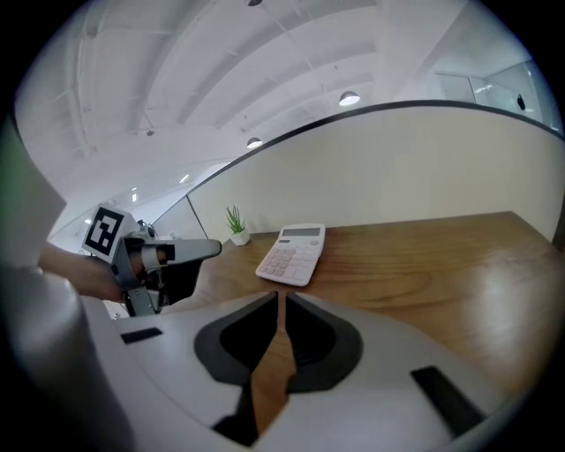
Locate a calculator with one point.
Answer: column 294, row 252
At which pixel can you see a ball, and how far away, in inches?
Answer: can't see any ball
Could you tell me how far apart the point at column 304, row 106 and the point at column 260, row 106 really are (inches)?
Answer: 55.8 inches
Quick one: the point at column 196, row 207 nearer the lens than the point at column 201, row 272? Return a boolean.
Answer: false
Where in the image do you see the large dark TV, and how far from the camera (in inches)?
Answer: no large dark TV visible
